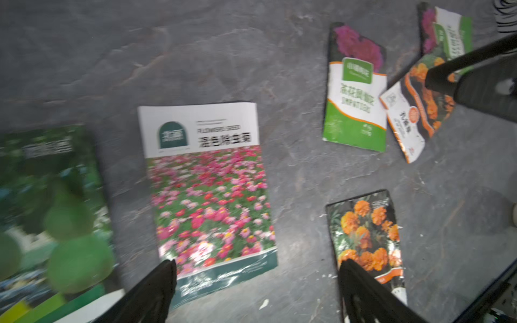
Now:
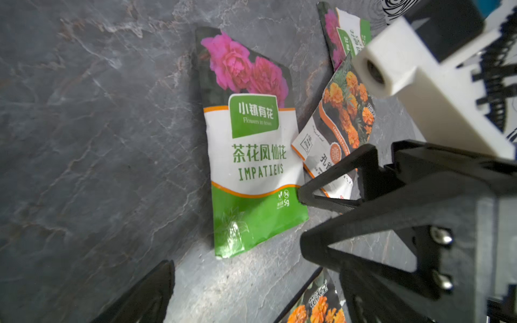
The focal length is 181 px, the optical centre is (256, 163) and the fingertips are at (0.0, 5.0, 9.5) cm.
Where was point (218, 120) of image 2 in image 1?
[336, 68]
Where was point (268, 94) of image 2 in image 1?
[367, 61]
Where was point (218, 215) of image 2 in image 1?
[328, 116]
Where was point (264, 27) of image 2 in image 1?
[373, 20]
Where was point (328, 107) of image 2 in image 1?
[414, 80]
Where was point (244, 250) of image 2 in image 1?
[337, 143]
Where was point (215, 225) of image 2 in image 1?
[325, 120]
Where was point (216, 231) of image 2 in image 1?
[326, 124]
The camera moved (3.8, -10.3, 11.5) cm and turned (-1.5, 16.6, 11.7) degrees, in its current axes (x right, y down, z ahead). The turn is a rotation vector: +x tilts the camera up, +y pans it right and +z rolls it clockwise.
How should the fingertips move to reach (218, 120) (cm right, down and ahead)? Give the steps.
Same point in image 1: (336, 68)
Lens distortion: small, but non-square pixels can throw off triangulation
Depth ≈ 12.4 cm
Right of the camera = (x − centre x) × depth / focal length = (218 − 256) × 12.4 / 181 = -2.6 cm
Down from the camera = (y − centre y) × depth / focal length = (120 − 163) × 12.4 / 181 = -2.9 cm
From the fingertips = (right, down, depth) − fingertips = (-2.6, -2.9, 12.4) − (0.0, 5.0, 9.5) = (-2.6, -7.9, 2.9) cm
Between the fingers? no
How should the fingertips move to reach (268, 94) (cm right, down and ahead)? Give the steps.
Same point in image 1: (367, 61)
Lens distortion: small, but non-square pixels can throw off triangulation
Depth ≈ 15.7 cm
Right of the camera ≈ 1.0 cm
Down from the camera ≈ -5.6 cm
From the fingertips = (right, down, depth) − fingertips = (1.0, -5.6, 15.7) − (0.0, 5.0, 9.5) = (1.0, -10.6, 6.2) cm
Between the fingers? no
